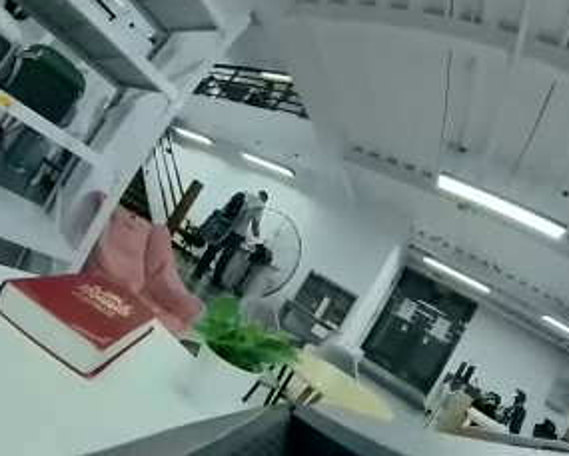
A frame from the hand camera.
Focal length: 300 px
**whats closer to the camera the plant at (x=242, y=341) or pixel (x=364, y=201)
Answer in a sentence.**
The closer one is the plant at (x=242, y=341).

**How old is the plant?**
The photo can't show how old the plant is.

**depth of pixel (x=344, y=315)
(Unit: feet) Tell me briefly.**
Close to 13.5 feet.

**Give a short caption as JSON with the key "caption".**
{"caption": "Tilted view of a workshop with a red book and a potted plant in front and a person by a large fan behind"}

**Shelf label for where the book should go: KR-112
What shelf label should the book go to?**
The book should go to shelf label KR-112.

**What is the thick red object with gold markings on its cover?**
It is a hardcover book.

